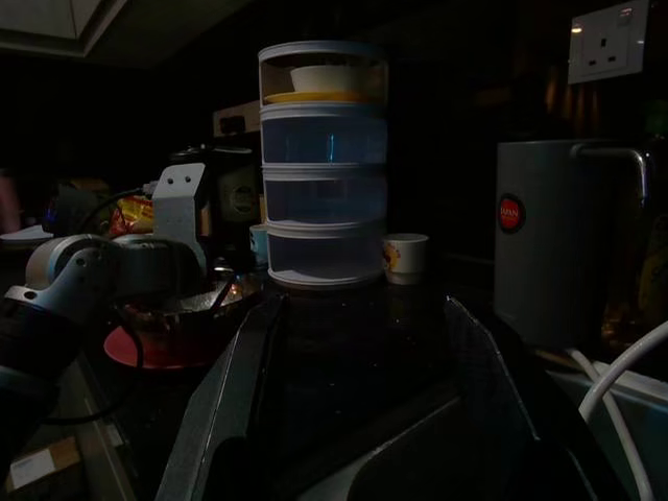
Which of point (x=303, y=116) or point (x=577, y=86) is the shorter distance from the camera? Point (x=577, y=86).
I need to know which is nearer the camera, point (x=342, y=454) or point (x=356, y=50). Point (x=342, y=454).
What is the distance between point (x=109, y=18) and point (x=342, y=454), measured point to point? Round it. 1.20 metres.
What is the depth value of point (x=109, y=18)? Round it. 1.08 metres.
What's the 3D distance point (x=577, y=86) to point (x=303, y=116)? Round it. 0.39 metres.
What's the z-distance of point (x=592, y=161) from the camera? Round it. 0.43 metres.
